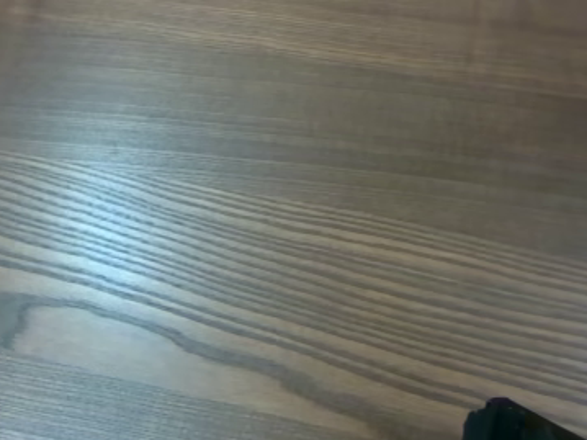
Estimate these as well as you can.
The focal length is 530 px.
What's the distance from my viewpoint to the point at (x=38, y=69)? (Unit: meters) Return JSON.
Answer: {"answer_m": 0.432}
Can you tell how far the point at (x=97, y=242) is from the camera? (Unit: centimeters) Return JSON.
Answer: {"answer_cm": 38.8}
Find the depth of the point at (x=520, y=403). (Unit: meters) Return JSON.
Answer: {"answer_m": 0.359}
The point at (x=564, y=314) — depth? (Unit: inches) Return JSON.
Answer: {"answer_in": 14.8}
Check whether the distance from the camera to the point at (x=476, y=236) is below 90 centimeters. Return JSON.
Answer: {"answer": true}
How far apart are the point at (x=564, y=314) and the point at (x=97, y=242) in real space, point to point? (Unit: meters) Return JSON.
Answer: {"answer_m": 0.332}
